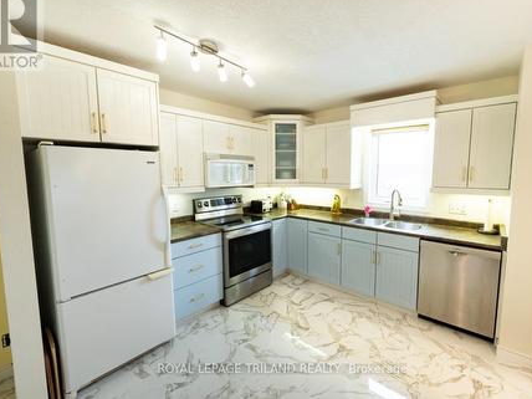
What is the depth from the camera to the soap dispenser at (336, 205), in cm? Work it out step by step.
Edge pixels: (336, 193), (336, 214)
True size parallel to the image plane ~ 30.4 cm
Size in the image = 214 - 193 = 21 px
Focal length ~ 250 px
Distance = focal length * true size / size in the image = 250 * 30.4 / 21 = 361.9 cm
